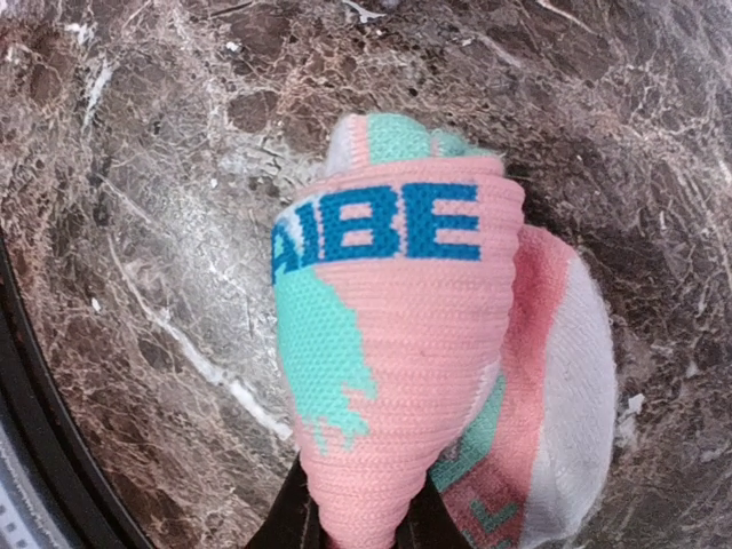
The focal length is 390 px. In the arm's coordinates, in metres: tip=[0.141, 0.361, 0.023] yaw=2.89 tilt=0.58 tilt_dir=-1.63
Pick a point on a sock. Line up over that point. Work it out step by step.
Sock: pixel (395, 251)
Where the gripper would land: (356, 472)
Gap right in the image ≈ 0.012 m
Gap up in the image ≈ 0.051 m
Image right, in the arm's axes = (cos(yaw), sin(yaw)) = (cos(2.89), sin(2.89)) = (-0.969, 0.249)
Image up, in the arm's axes = (-sin(yaw), cos(yaw)) = (-0.249, -0.969)
Move = gap right × image right + gap up × image up = 0.012 × (-0.969, 0.249) + 0.051 × (-0.249, -0.969) = (-0.024, -0.046) m
Target = tip + move = (0.141, 0.361) + (-0.024, -0.046) = (0.117, 0.315) m
Distance to move = √((-0.024)² + (-0.046)²) = 0.052 m
Lined up to begin with (within 0.02 m)? 0.052 ≥ 0.02, so no
